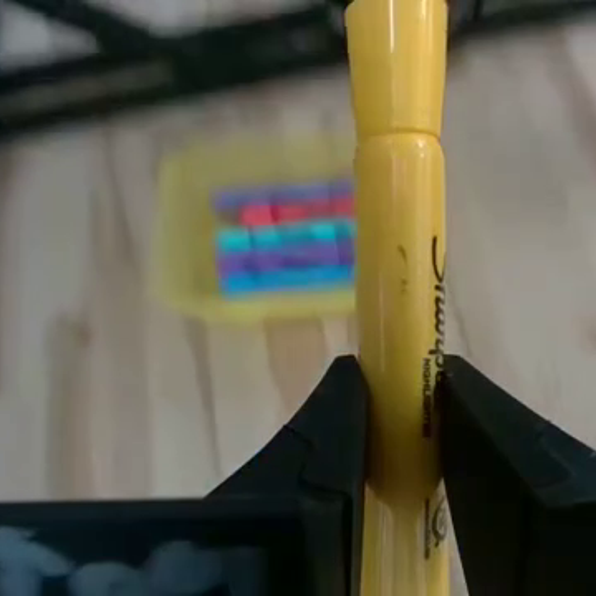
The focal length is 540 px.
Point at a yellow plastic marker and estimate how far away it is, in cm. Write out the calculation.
Pixel: (396, 27)
Edge pixels: (359, 298), (445, 297)
Size in the image = √((445 − 359)² + (298 − 297)²) = 86 px
True size ≈ 1.5 cm
Distance = focal length × true size / size in the image = 540 × 1.5 / 86 = 9.4 cm
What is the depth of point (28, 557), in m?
0.034
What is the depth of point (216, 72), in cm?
46.2
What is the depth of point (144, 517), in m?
0.035
